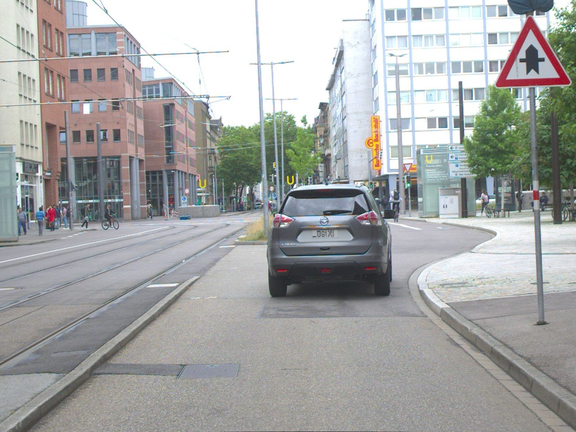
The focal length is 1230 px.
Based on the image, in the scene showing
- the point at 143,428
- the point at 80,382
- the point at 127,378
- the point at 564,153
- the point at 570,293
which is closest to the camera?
the point at 143,428

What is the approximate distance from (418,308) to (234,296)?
3.45m

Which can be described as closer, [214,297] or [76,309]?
[76,309]

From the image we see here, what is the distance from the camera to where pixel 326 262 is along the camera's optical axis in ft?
56.7

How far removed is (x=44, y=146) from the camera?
3136 inches

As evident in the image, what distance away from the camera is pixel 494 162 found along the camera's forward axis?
2764 inches

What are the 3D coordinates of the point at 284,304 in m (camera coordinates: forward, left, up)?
(17.56, 0.05, -1.25)

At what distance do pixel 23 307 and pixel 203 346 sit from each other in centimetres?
590

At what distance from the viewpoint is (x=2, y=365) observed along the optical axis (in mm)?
11213

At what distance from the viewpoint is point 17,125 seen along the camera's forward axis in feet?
243

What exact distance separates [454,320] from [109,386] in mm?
6149

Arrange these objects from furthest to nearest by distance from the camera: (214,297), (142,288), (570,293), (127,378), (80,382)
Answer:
(142,288) → (214,297) → (570,293) → (127,378) → (80,382)

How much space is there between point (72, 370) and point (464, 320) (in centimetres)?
538

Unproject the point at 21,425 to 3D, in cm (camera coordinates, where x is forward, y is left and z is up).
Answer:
(791, 170, -133)

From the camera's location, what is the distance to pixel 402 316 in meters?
15.7

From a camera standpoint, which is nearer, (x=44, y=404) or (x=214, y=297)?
(x=44, y=404)

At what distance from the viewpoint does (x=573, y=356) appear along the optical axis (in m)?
10.6

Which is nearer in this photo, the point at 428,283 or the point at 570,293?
the point at 570,293

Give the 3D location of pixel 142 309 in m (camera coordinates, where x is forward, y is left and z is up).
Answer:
(16.64, 1.96, -1.25)

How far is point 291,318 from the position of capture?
15.6 meters

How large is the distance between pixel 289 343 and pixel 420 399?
376 centimetres

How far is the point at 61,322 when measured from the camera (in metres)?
15.4

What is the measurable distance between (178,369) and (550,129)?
42.7m
